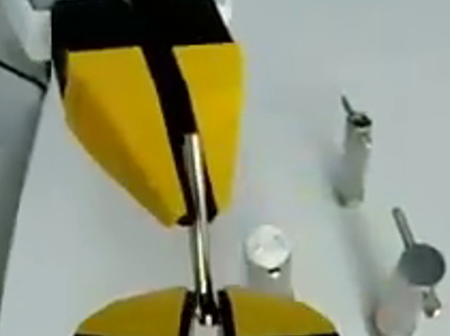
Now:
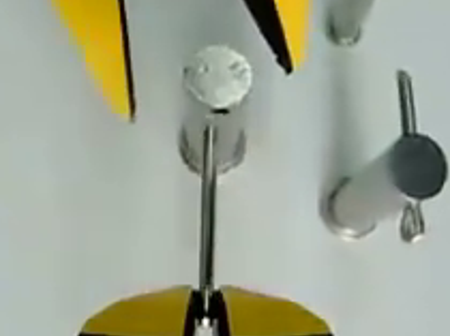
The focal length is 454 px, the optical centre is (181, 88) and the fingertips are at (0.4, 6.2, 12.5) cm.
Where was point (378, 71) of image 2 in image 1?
[382, 217]
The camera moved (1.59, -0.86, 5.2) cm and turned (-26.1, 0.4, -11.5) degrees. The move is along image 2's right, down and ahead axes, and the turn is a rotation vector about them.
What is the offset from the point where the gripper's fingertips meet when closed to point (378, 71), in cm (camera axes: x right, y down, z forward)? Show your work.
Same point in image 1: (382, 217)
Lens distortion: too large to triangulate
Estimated depth ≈ 19.5 cm
Right of the camera ≈ 9.1 cm
Down from the camera ≈ -0.8 cm
From the fingertips = (right, down, depth) - fingertips = (9.1, -0.8, 19.5) - (0.4, 6.2, 12.5) = (8.7, -7.0, 7.0) cm
Between the fingers? no
